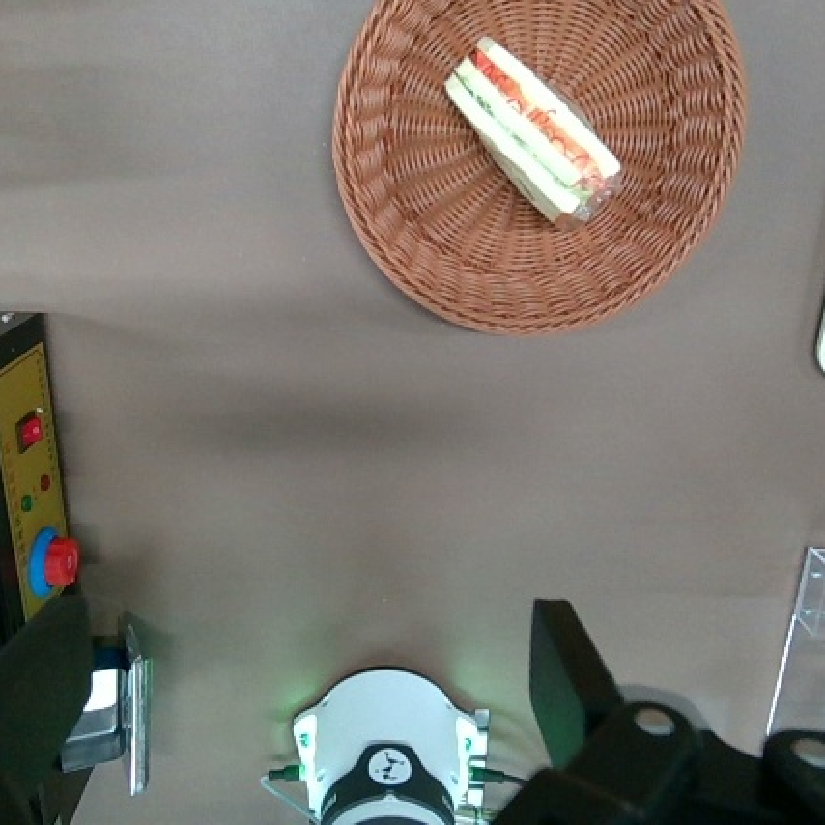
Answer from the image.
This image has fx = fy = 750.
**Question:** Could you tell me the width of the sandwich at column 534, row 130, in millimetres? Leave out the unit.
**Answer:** 58

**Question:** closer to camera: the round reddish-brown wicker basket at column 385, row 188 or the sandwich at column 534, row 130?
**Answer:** sandwich

